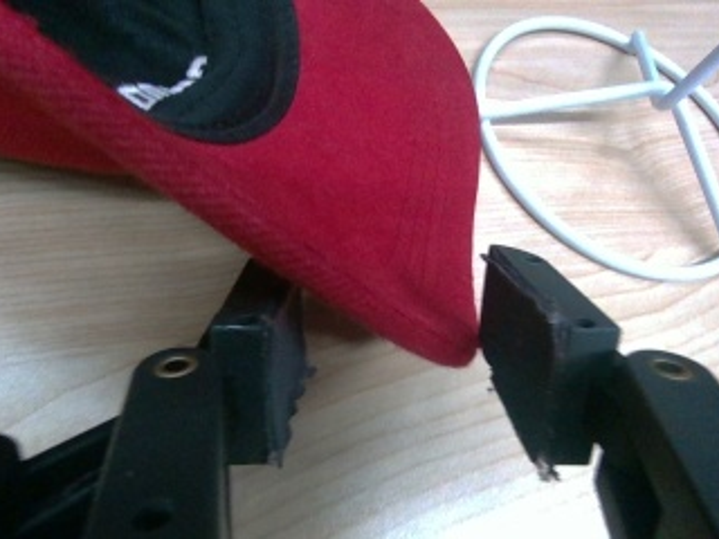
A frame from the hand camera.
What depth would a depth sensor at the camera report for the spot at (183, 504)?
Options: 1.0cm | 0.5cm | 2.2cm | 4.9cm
4.9cm
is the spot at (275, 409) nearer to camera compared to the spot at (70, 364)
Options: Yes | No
Yes
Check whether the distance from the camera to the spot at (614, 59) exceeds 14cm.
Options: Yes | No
Yes
